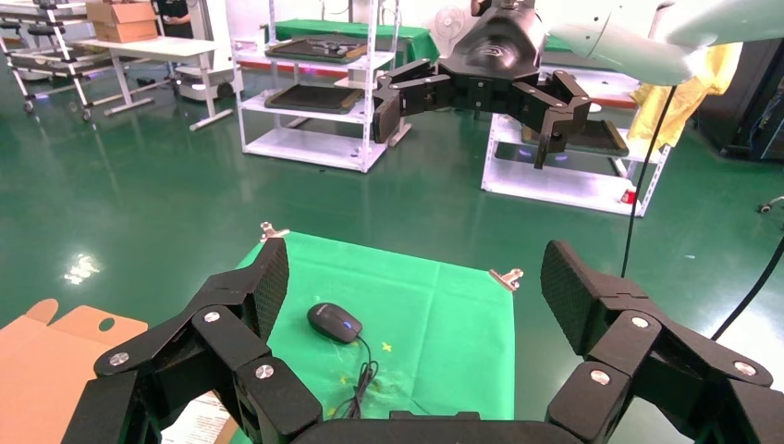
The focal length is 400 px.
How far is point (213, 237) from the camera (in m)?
2.043
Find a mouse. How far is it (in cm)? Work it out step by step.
Position in the image: (330, 319)
Endpoints: (311, 309), (357, 335)
Size in the image = sqrt((357 - 311)^2 + (335 - 309)^2) = 53 px
Real size ≈ 9.1 cm
Depth = focal length * real size / size in the image = 400 * 9.1 / 53 = 68.7 cm
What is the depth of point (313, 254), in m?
0.854
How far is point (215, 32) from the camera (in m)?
3.727
